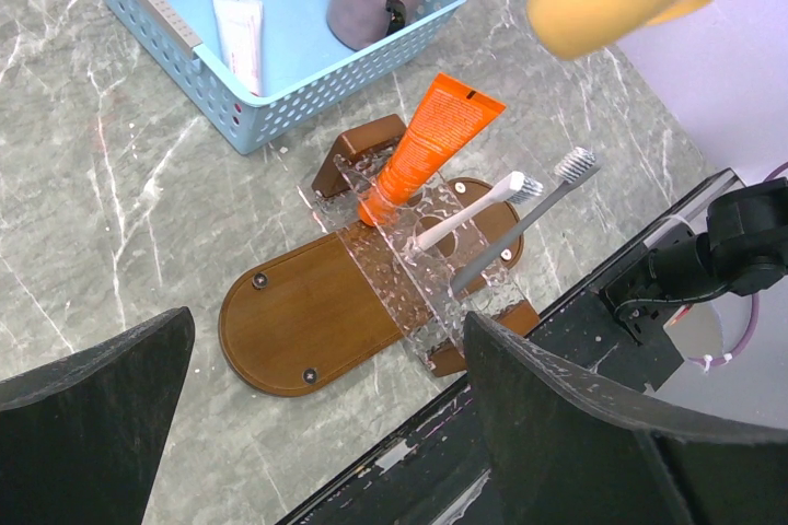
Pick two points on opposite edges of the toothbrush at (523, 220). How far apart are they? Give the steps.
True size ≈ 12.8 cm
Endpoints: (450, 294), (591, 153)
Apparent size = √((591 - 450)² + (294 - 153)²) = 199 px
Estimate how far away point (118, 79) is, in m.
0.399
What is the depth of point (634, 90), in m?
0.679
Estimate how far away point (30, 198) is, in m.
0.340
